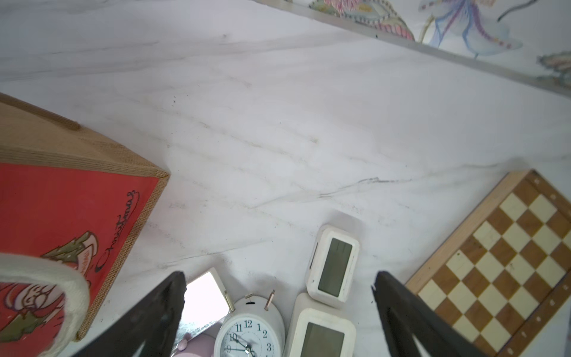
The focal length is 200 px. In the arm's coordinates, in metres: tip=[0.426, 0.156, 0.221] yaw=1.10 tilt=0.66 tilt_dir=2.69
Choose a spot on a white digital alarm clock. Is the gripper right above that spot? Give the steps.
White digital alarm clock: pixel (322, 333)
Where the gripper would land: (282, 236)
Offset right in the picture ≈ 0.049 m
Offset up in the picture ≈ -0.100 m
Picture right, in the arm's axes = (cos(yaw), sin(yaw)) = (cos(1.10), sin(1.10)) = (0.454, 0.891)
Picture up, in the arm's axes = (-sin(yaw), cos(yaw)) = (-0.891, 0.454)
Move = offset right × picture right + offset up × picture up = 0.049 × (0.454, 0.891) + (-0.100) × (-0.891, 0.454) = (0.111, -0.002) m
Target = tip + move = (0.426, 0.156) + (0.111, -0.002) = (0.537, 0.154) m
Distance to move = √(0.111² + (-0.002)²) = 0.111 m
Lined up (within 0.02 m)? 0.111 ≥ 0.02, so no
